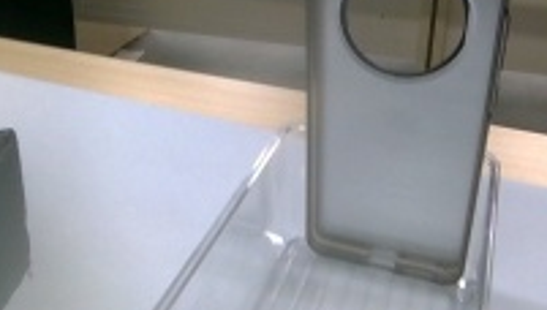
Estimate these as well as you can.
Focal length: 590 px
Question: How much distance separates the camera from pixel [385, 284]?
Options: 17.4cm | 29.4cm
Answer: 29.4cm

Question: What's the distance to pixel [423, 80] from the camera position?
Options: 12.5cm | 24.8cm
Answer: 24.8cm

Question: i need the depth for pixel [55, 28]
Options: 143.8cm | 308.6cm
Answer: 143.8cm

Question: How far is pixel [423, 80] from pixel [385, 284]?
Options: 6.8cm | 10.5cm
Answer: 10.5cm

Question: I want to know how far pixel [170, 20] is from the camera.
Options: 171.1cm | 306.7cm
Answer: 171.1cm

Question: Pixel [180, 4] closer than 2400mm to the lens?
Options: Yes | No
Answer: Yes

